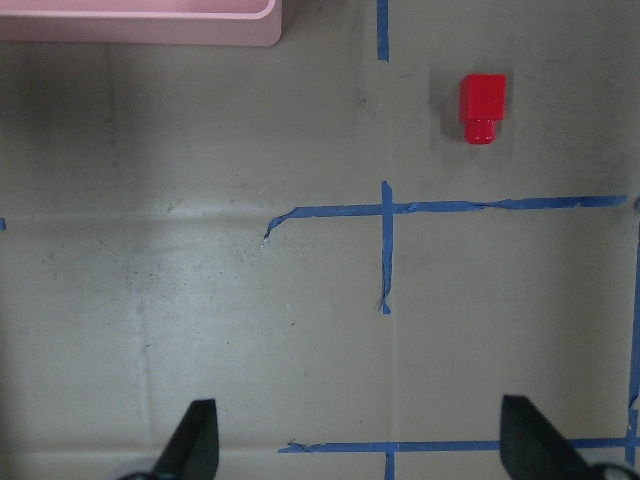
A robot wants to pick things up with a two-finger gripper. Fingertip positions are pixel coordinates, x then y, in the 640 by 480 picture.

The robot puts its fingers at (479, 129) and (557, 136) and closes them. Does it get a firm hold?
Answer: No

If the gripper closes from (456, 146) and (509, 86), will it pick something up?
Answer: Yes

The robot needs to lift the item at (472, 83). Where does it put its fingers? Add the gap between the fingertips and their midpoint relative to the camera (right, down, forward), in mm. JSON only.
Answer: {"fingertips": [[446, 112], [506, 112]], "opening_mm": 53, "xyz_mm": [138, -114, 417]}

